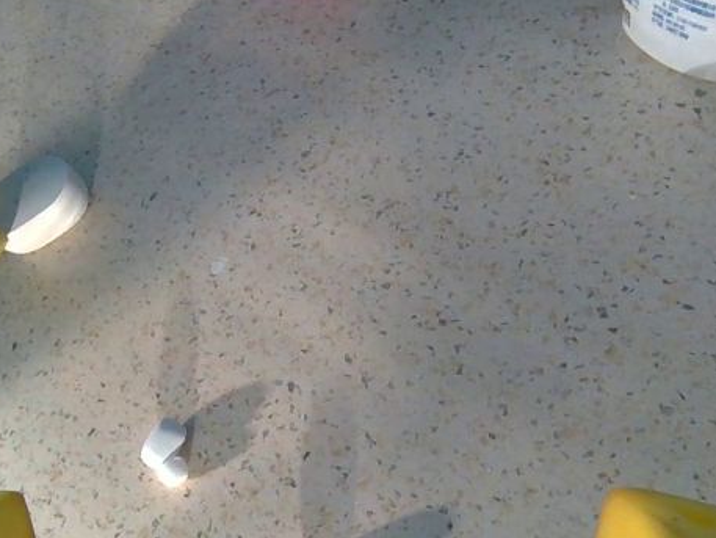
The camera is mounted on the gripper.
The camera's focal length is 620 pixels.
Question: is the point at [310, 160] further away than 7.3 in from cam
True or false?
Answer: true

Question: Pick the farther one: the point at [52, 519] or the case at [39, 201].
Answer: the case at [39, 201]

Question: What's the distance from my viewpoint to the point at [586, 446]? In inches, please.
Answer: 8.5 in

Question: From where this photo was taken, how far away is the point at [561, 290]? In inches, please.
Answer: 9.6 in

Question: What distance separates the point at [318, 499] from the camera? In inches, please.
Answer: 9.0 in

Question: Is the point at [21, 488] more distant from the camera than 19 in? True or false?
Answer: false

